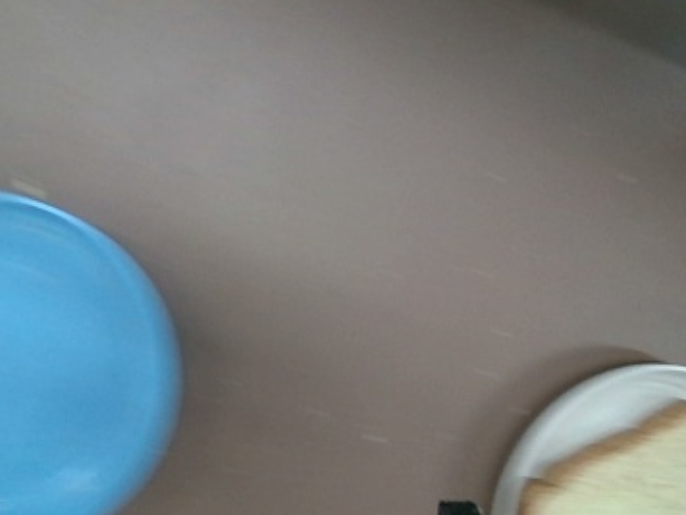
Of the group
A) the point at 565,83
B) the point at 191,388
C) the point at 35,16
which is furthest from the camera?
the point at 565,83

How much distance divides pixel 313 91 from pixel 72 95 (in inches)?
5.40

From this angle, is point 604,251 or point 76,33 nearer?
point 76,33

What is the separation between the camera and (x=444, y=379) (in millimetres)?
476

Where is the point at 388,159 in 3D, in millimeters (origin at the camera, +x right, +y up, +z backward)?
(26, 59, -449)

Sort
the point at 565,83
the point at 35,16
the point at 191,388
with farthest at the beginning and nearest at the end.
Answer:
the point at 565,83
the point at 191,388
the point at 35,16

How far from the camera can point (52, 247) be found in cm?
39.7

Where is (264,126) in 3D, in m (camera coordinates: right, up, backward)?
(-0.046, 0.076, -0.429)

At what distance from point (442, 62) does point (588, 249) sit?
0.15 metres

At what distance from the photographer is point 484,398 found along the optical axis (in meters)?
0.48

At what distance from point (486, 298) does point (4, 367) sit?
28.9cm

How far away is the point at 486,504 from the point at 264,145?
0.880ft

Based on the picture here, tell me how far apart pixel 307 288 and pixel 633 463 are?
243mm

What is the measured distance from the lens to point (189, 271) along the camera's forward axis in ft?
1.41

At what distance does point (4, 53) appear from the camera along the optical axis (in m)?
0.39

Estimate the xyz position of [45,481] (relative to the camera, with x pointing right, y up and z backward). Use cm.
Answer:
(-17.0, -12.8, -41.4)

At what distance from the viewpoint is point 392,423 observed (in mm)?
472

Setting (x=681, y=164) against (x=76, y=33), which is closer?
(x=76, y=33)

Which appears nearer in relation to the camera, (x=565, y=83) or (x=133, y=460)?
(x=133, y=460)

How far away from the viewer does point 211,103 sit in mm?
420

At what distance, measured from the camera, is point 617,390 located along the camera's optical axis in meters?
0.49

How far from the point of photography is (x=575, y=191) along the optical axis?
0.48m

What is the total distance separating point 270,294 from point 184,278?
0.171ft
